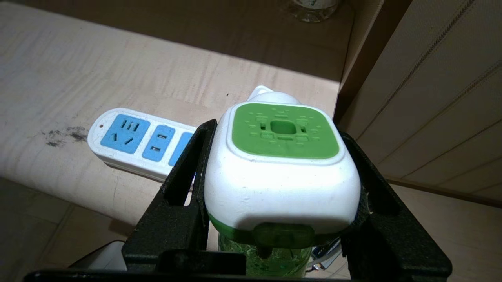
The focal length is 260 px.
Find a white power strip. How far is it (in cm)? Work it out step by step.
Location: (136, 140)
Edges: (129, 171), (147, 114)
Apparent size = √((147 - 129)² + (171 - 114)²) = 60 px
True size ≈ 5.4 cm
Distance from the camera = focal length × true size / apparent size = 260 × 5.4 / 60 = 23.4 cm
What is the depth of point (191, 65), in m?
0.30
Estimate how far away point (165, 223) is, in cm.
7.2
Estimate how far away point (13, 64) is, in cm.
30.9
